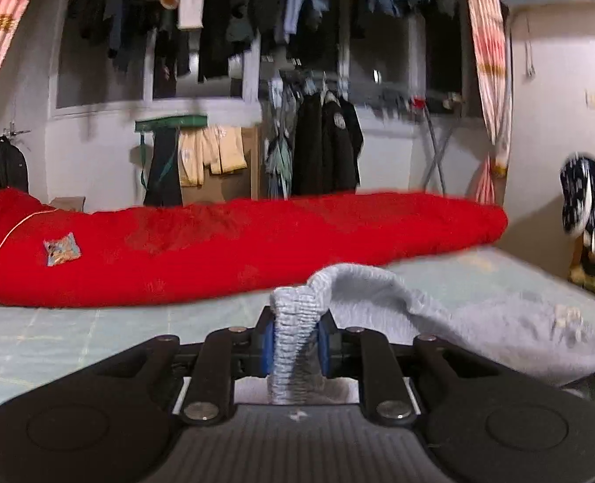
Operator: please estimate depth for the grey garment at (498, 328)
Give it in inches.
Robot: Maybe 20.4 in.
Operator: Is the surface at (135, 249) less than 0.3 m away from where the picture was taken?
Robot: no
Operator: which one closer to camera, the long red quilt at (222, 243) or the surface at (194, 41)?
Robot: Going with the long red quilt at (222, 243).
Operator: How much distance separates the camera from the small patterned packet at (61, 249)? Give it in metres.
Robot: That's 0.589 m.
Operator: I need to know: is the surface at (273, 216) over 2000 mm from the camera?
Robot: no
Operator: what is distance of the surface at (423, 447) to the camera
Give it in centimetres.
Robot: The surface at (423, 447) sits about 5.1 cm away.
